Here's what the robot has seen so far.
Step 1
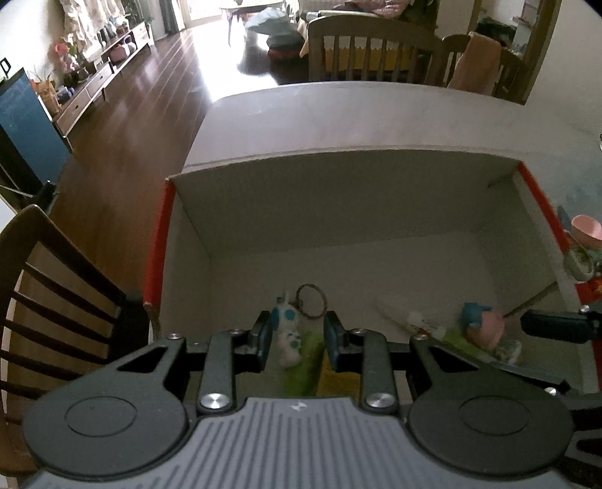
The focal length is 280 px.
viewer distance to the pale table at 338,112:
37.2 cm
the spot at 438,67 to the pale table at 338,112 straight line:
66.9 cm
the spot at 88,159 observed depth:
152.2 cm
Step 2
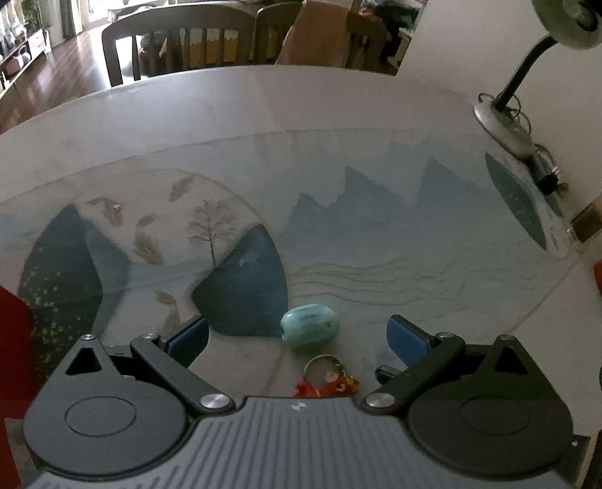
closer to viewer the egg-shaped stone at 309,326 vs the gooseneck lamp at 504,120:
The egg-shaped stone
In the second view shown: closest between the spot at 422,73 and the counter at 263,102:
The counter at 263,102
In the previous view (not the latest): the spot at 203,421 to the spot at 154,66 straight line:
343.4 cm
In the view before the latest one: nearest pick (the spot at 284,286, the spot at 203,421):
The spot at 203,421
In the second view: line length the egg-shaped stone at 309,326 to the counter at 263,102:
28.1 cm
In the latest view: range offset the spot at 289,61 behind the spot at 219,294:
54.6 cm
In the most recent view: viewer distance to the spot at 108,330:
16.4 cm
